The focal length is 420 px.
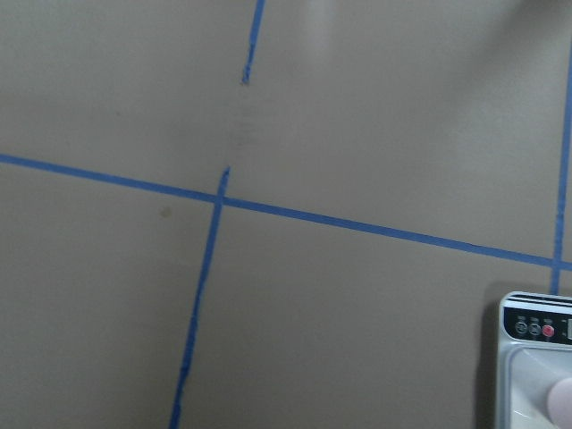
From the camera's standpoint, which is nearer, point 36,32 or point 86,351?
point 86,351

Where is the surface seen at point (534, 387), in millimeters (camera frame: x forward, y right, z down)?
(432, 260, 178)

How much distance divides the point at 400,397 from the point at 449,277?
145 millimetres

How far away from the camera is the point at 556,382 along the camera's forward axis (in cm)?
43.2

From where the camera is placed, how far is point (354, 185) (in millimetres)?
491

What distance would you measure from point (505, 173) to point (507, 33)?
179 mm

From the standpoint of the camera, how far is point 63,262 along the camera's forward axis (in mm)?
480

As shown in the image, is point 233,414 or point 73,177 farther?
point 73,177

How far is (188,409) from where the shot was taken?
45.9cm

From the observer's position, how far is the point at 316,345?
0.468 m

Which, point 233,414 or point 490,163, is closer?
point 233,414

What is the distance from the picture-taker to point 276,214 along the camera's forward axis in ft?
1.596

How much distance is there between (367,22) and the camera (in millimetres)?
516

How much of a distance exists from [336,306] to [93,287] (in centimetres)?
27.9

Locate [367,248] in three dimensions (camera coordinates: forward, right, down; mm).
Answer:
(482, 94, 36)

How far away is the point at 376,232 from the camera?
484 mm

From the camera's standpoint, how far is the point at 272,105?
50.3 centimetres

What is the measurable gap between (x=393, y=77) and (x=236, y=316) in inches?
13.47

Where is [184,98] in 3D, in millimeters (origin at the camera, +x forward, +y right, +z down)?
(504, -123, -143)

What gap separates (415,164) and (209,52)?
0.285 metres

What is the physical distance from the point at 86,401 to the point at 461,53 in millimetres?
600
